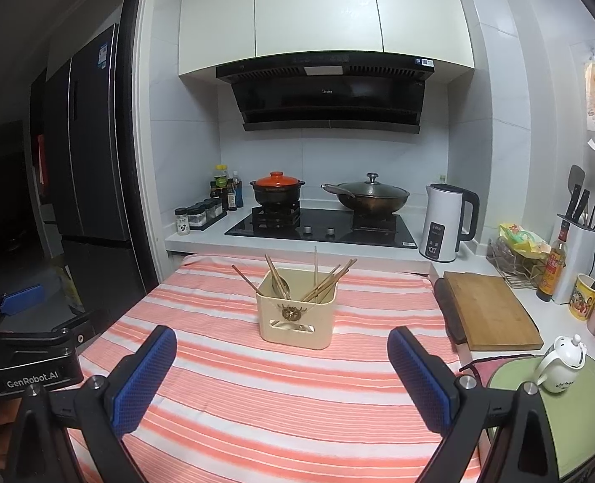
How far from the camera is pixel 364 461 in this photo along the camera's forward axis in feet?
0.903

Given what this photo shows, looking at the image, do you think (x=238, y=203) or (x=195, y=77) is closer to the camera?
(x=195, y=77)

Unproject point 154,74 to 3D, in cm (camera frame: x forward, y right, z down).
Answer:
(76.6, -56.2, -68.8)

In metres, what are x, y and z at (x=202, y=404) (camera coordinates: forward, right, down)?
(0.375, -0.167, 0.293)

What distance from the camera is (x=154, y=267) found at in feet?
3.185

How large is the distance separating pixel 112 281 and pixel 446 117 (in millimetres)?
1947

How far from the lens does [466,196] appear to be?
0.687 m

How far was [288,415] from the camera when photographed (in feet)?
1.205

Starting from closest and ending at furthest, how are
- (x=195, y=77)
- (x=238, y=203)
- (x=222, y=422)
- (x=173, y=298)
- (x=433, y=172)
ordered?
(x=222, y=422), (x=173, y=298), (x=195, y=77), (x=433, y=172), (x=238, y=203)

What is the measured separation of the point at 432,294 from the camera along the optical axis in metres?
0.679

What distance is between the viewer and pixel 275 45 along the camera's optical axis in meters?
0.800

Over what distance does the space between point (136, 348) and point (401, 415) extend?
58.0 cm

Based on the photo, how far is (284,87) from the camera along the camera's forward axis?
102.9 cm

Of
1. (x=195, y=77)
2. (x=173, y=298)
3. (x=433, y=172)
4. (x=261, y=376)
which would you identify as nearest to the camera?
(x=261, y=376)

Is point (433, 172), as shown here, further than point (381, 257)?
Yes

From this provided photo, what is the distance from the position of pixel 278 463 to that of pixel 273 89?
1.286m

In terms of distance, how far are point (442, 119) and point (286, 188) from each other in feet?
2.975

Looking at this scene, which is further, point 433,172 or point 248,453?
point 433,172

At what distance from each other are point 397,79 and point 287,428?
1230mm

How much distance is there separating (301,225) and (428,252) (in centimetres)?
53.9

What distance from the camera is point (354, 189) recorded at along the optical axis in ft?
3.376

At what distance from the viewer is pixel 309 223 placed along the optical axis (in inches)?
44.43

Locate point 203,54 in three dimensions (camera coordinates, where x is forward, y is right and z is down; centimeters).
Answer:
(85.5, -39.4, -82.9)
